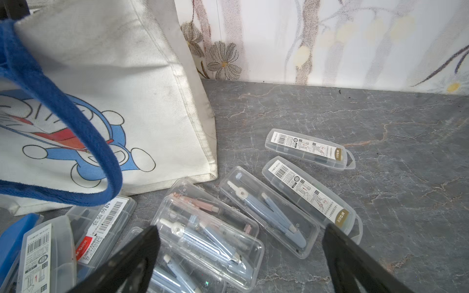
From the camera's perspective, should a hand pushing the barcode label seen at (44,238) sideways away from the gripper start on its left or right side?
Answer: right
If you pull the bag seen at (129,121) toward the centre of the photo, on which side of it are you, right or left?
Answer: right
